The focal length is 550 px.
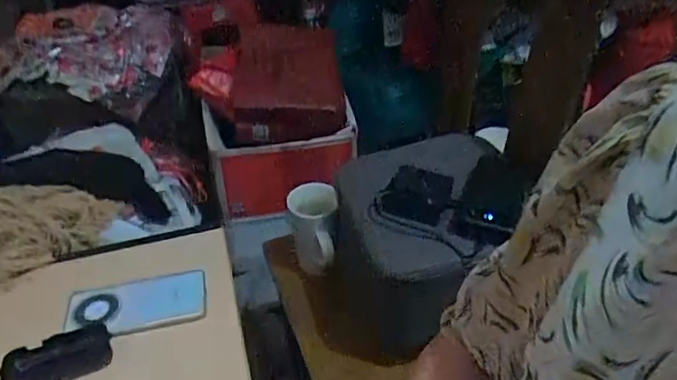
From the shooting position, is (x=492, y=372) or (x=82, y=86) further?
(x=82, y=86)

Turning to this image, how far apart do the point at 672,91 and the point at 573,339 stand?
137mm

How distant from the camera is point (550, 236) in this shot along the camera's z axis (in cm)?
33.6

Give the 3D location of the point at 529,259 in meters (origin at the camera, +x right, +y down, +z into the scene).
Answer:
(0.122, 0.044, 0.352)

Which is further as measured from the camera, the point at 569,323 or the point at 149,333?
the point at 149,333

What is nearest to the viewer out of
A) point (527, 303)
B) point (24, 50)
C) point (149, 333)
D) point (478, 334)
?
point (527, 303)

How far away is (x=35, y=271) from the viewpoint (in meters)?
0.721

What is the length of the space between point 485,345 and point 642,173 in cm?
18.2

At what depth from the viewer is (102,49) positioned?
1.386m

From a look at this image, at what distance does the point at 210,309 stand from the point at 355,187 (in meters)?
0.311

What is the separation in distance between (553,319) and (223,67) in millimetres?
1248

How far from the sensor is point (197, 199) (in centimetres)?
125.0

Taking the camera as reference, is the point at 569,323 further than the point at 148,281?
No

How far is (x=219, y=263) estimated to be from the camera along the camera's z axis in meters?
0.708

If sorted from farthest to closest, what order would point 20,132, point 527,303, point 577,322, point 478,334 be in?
point 20,132 > point 478,334 > point 527,303 > point 577,322

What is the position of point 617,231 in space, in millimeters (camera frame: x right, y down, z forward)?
(140, 21, 276)

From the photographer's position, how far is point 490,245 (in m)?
0.682

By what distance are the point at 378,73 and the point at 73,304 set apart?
2.951 ft

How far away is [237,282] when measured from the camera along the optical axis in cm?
137.6

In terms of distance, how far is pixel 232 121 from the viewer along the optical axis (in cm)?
135.6

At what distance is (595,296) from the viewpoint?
0.923ft

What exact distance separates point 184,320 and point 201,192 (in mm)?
636

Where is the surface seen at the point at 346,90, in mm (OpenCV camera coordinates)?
(19, -241, 1331)
